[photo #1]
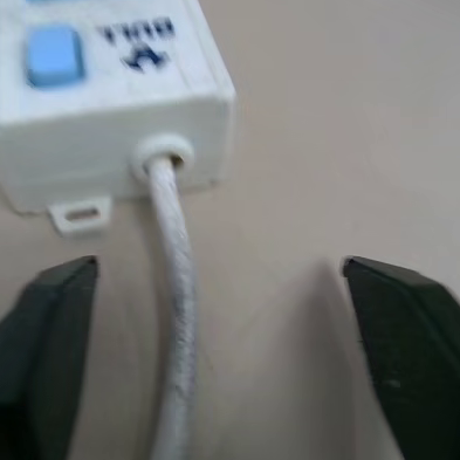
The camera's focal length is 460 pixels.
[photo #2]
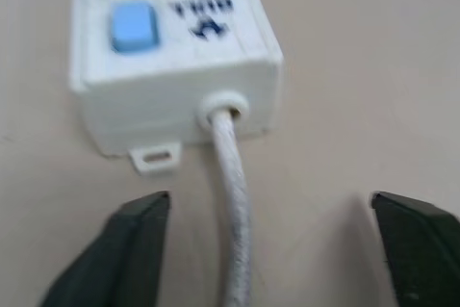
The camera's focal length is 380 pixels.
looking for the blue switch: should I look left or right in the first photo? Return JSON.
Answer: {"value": "left"}
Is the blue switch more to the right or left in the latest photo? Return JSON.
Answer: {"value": "left"}
